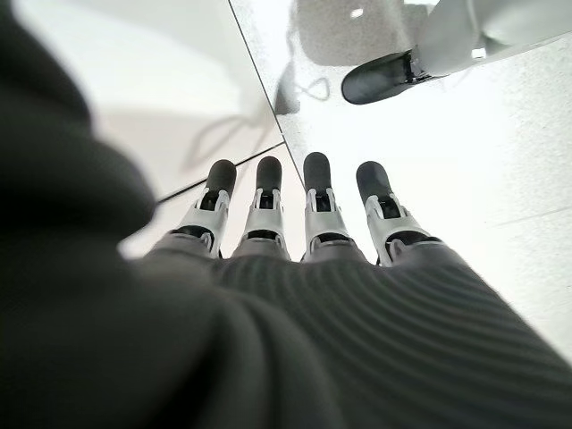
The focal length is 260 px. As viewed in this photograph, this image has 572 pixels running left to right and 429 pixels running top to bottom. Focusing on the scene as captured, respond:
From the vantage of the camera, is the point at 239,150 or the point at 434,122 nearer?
the point at 239,150

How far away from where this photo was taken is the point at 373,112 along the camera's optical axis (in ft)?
1.305

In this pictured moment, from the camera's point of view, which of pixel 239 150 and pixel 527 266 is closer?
pixel 239 150

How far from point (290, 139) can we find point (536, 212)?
14.86 inches

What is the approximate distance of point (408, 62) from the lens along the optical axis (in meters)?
0.339

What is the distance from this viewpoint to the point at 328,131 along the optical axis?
0.418m

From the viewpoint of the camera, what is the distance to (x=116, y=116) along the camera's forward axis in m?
0.162

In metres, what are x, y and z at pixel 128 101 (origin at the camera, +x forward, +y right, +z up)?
(0.171, -0.086, 0.074)

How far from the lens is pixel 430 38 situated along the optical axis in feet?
0.891

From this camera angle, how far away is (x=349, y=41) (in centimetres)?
37.3

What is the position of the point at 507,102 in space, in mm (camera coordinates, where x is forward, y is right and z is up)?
(354, 328, 153)

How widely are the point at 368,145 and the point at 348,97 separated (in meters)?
0.078

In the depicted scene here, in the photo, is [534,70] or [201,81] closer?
[201,81]

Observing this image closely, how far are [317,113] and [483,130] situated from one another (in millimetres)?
231

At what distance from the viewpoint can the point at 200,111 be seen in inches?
9.20

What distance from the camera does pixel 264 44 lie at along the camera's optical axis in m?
0.396

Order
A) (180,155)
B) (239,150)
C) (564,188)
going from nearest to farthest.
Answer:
(180,155)
(239,150)
(564,188)

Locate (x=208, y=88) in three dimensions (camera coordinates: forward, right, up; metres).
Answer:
(0.249, -0.051, 0.119)

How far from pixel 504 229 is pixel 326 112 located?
0.326 meters

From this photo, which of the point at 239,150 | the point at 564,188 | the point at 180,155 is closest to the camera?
the point at 180,155

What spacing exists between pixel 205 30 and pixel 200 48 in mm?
28

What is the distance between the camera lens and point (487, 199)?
39.8 centimetres

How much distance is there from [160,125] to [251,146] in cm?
12.0
